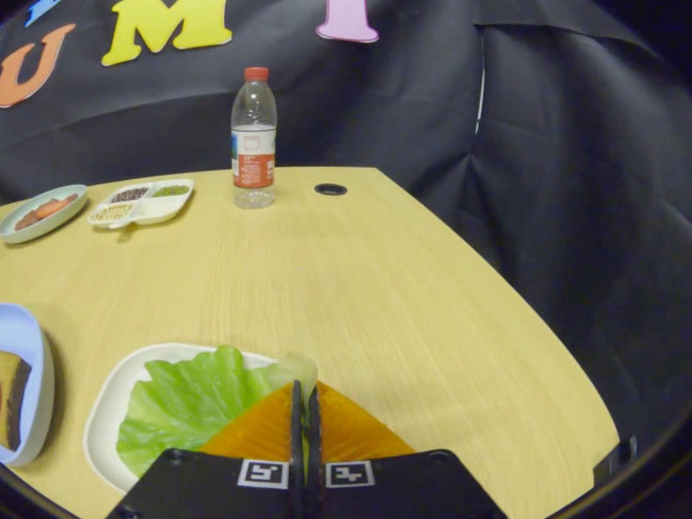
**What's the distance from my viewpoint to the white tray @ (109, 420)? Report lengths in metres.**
0.106 m

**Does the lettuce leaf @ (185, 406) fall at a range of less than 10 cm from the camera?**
no

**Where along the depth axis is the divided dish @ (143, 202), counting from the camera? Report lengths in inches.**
14.4 in

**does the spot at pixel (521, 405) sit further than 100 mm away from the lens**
yes

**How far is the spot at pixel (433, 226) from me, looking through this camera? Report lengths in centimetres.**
42.6 cm

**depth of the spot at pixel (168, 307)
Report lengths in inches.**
8.8 in

